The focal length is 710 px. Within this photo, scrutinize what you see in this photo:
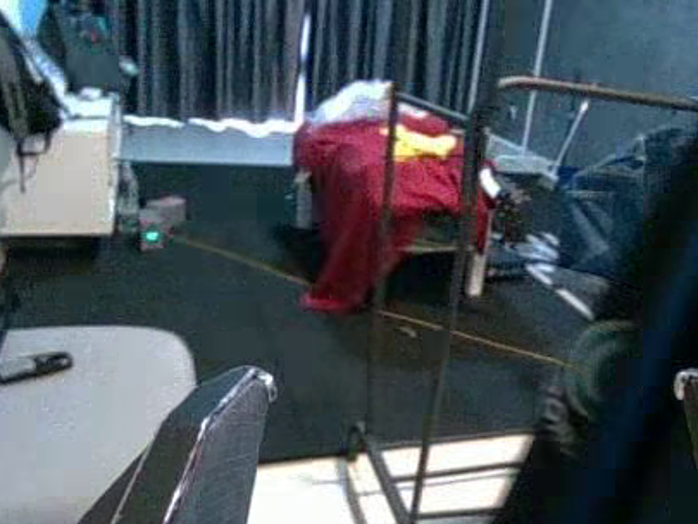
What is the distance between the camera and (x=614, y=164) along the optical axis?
1.12 metres

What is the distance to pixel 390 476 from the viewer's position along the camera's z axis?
4.201 feet

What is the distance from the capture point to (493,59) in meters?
1.01

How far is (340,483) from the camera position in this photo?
143.0 cm

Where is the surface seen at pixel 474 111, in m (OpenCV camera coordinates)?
(0.181, -0.216, 0.996)

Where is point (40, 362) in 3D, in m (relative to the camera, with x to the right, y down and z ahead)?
(-0.485, 0.161, 1.152)

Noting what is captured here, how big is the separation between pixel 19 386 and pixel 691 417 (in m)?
1.16

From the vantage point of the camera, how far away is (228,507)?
0.09m

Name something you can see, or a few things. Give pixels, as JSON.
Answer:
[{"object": "garment", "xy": [681, 409]}]

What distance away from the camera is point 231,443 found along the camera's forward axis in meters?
0.09

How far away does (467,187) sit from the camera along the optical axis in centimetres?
103.0

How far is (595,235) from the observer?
113.5 cm
